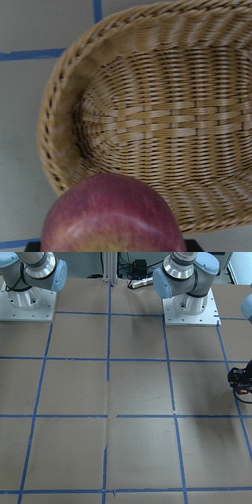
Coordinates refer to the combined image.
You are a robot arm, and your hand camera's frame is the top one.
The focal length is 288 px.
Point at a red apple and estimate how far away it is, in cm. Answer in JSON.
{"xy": [113, 248], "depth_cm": 12.0}
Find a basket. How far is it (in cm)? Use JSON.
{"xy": [168, 118], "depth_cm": 35.0}
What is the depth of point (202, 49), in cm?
34.5
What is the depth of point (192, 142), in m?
0.360
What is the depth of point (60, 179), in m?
0.295
